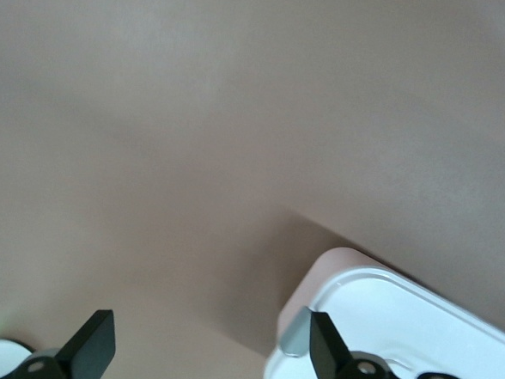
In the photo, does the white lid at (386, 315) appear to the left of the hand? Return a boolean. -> false
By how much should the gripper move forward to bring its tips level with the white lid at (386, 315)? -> approx. 8.7 in
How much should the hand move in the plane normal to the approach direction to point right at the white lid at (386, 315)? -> right by 7.5 in; down by 3.6 in
